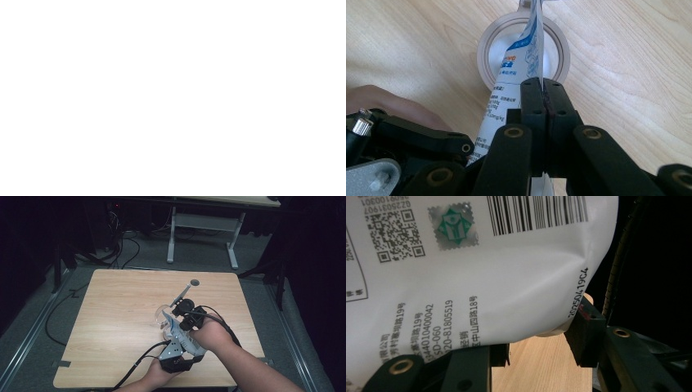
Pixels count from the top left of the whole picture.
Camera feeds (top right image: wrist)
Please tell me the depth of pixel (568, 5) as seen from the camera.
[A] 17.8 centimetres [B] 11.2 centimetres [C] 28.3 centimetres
C
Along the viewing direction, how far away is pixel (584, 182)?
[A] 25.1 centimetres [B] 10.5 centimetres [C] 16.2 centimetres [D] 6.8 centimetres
D
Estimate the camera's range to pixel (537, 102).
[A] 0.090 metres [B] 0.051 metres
A
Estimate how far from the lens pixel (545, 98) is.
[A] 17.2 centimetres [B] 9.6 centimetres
B
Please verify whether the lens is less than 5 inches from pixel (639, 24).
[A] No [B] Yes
A
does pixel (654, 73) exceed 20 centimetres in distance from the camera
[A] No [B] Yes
B
